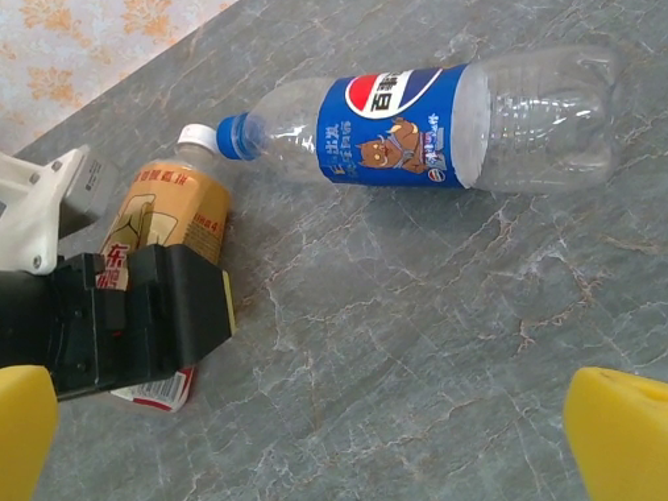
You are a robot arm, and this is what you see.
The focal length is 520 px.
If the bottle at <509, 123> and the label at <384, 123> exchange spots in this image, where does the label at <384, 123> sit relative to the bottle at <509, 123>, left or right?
right
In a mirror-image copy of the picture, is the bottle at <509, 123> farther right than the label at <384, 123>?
no
